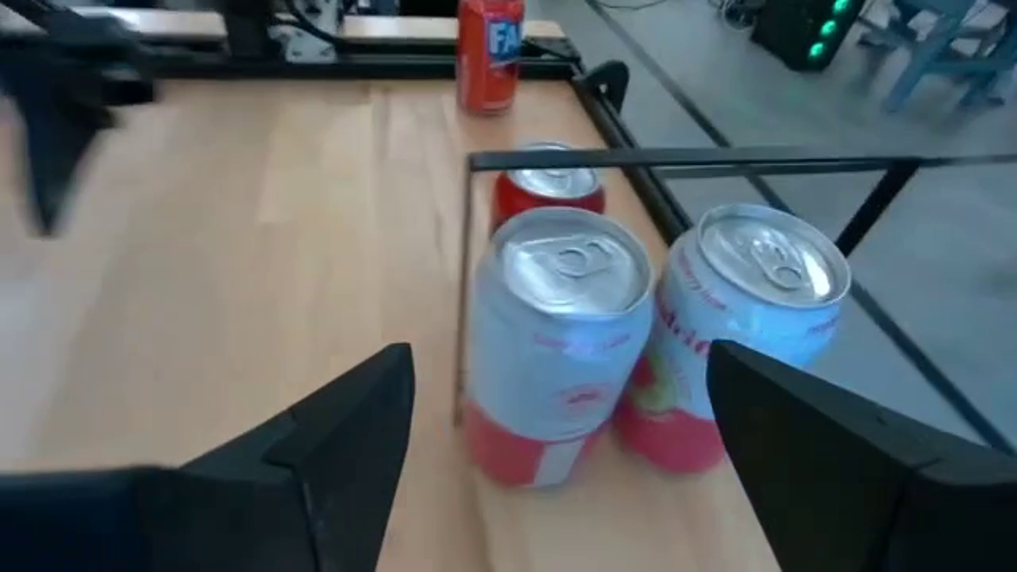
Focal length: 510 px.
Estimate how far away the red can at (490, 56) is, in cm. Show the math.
Real size: about 6.1 cm
Endpoints: (458, 55), (518, 57)
Size in pixels = sqrt((518 - 458)^2 + (57 - 55)^2) = 60 px
Depth = focal length * real size / size in pixels = 510 * 6.1 / 60 = 51.9 cm
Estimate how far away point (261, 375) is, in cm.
31.4
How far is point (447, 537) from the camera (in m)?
0.261
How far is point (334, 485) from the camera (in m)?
0.071
